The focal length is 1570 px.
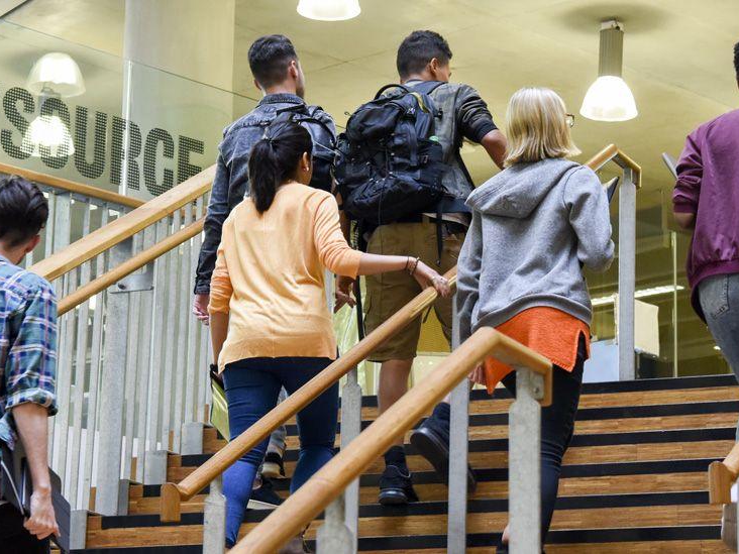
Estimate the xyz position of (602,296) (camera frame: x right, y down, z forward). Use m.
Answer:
(1.33, 0.11, 8.96)

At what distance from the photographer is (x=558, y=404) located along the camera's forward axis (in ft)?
15.1

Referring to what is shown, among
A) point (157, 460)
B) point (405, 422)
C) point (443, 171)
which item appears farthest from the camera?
point (157, 460)

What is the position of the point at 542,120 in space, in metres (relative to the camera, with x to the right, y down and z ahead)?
(0.54, -0.49, 4.87)

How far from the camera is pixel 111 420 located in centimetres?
622

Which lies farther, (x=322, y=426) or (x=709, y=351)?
(x=709, y=351)

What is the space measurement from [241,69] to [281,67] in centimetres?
840

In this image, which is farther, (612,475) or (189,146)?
(189,146)

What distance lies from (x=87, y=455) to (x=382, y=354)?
1.38 m

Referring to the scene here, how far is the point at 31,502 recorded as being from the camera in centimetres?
381

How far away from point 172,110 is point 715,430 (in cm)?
408

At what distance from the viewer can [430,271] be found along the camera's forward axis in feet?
17.0

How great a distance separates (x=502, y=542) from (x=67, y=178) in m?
4.41

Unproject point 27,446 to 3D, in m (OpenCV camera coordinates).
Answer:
(-0.83, 0.41, 3.81)

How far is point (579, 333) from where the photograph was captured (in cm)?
467

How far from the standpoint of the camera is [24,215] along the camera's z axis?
4.00 m

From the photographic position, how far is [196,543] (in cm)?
571

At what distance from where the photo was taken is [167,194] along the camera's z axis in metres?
7.01

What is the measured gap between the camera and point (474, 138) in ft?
18.6

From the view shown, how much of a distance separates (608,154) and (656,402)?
1.33 m

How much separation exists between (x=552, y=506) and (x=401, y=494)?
1.03 metres

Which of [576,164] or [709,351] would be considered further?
[709,351]

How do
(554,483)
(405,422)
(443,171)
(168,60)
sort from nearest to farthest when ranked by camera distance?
(405,422), (554,483), (443,171), (168,60)
